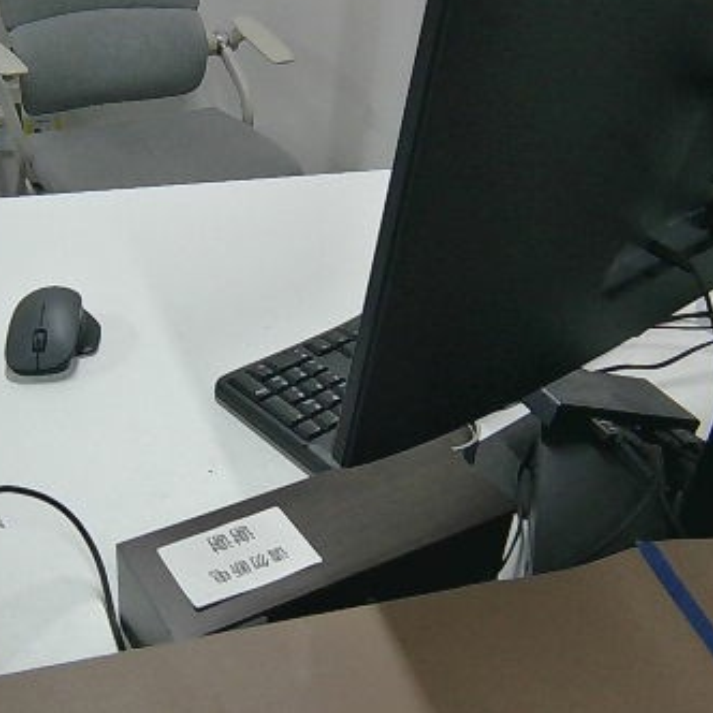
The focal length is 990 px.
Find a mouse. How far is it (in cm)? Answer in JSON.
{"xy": [54, 329], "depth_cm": 80.1}
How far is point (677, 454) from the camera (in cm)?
69.3
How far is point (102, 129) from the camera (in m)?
2.001
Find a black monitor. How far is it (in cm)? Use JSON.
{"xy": [636, 22], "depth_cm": 43.8}
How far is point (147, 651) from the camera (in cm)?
45.5
